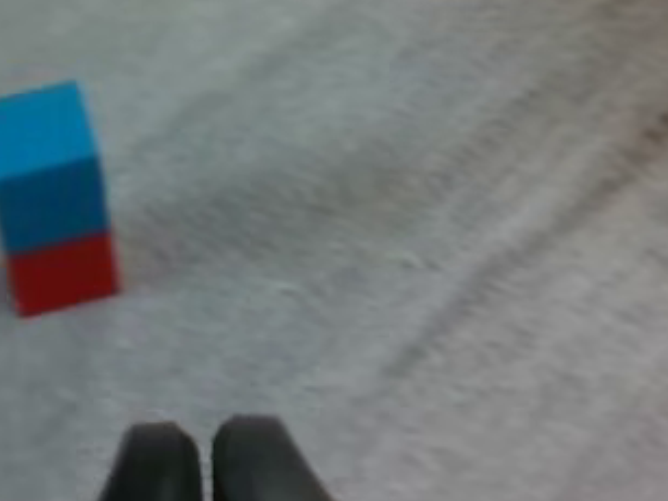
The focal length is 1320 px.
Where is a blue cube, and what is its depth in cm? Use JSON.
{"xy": [35, 138], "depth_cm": 45.4}
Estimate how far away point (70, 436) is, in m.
0.457
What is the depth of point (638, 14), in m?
0.574
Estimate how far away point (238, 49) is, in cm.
59.3
